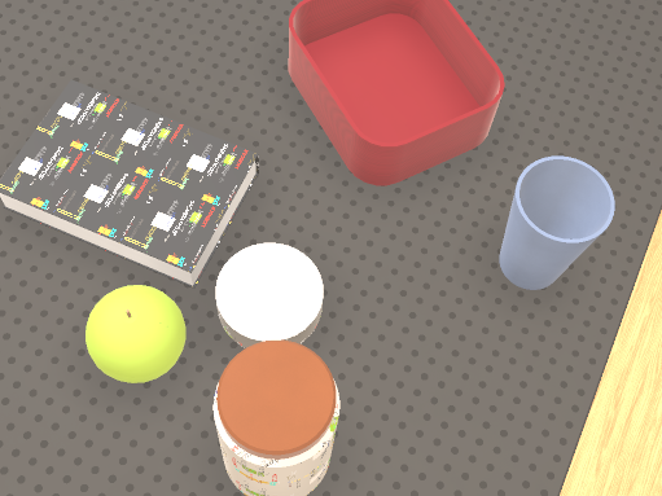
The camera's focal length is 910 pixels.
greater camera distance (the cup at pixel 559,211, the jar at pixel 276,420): The cup
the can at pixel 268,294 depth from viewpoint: 28.1 inches
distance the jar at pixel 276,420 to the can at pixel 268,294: 6.6 inches
